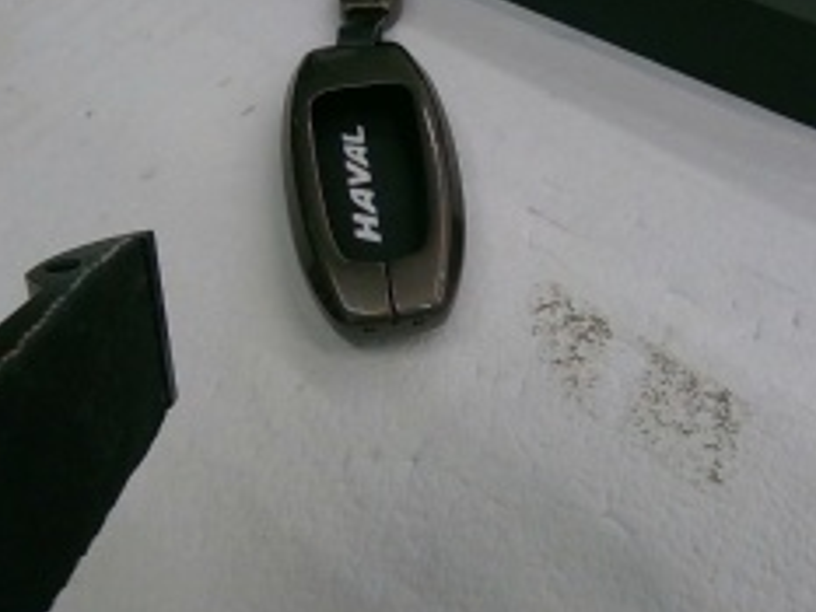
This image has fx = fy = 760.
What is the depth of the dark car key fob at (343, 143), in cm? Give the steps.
Actual span: about 3.9 cm
Opposite edges: (284, 152), (447, 129)
Span in the image = sqrt((447 - 284)^2 + (152 - 129)^2) = 165 px
Distance = focal length * actual span / span in the image = 760 * 3.9 / 165 = 18.0 cm
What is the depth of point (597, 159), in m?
0.20
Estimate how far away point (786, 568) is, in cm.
13.6
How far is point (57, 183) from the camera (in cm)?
19.4
